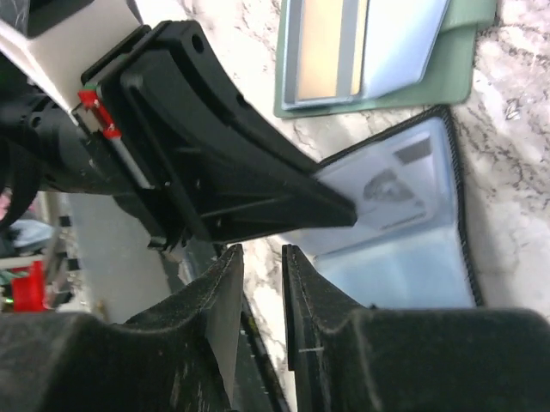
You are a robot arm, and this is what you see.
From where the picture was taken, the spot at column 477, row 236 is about 19.7 centimeters away.
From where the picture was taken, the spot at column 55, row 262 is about 87.6 centimeters away.
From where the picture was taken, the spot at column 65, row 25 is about 11.5 centimeters away.
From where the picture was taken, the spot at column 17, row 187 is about 16.2 centimeters away.
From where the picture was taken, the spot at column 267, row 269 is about 32.8 centimeters away.
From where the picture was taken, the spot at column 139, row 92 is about 12.1 centimeters away.
